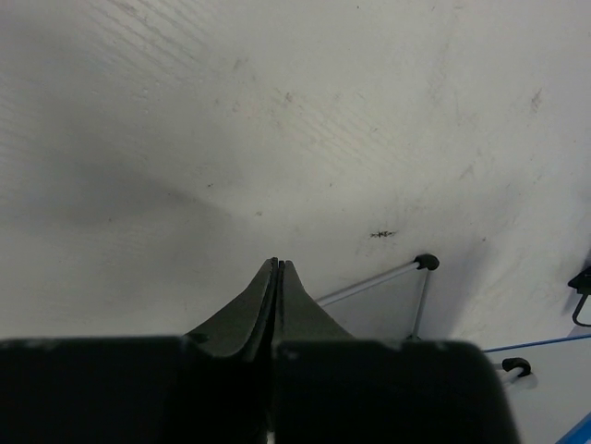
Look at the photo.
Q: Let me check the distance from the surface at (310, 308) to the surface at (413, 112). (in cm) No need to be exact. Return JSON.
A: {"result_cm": 18}
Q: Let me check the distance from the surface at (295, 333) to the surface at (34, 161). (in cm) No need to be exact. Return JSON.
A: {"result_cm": 13}
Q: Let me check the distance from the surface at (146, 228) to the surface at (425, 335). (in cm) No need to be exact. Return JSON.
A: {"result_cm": 32}
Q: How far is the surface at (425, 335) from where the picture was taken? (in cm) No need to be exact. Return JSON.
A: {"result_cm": 38}
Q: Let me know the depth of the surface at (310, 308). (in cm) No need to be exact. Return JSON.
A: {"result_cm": 9}
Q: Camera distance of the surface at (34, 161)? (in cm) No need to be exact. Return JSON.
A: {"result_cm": 14}
